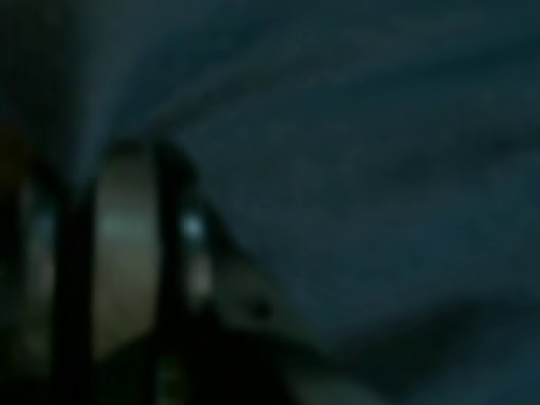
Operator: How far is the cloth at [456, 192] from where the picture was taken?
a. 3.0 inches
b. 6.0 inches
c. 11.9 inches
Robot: b
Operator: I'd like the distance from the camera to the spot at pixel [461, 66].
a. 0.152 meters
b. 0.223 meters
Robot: a
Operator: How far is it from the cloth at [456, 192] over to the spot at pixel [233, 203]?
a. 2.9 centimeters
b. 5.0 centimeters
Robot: b
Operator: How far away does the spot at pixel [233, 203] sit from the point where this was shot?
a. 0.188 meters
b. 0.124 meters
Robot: b
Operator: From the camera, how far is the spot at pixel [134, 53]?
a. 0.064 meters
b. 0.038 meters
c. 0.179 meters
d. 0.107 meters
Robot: d
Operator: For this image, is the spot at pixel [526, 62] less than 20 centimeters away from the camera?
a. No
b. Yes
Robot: b
